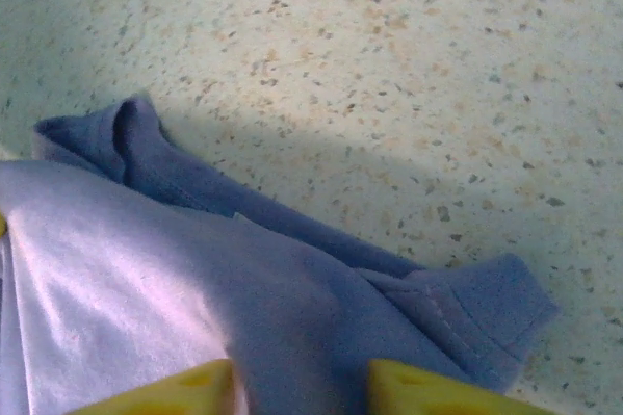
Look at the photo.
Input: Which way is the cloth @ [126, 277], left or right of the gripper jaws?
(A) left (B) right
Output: A
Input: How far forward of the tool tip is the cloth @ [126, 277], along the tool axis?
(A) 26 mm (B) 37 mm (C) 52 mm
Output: A
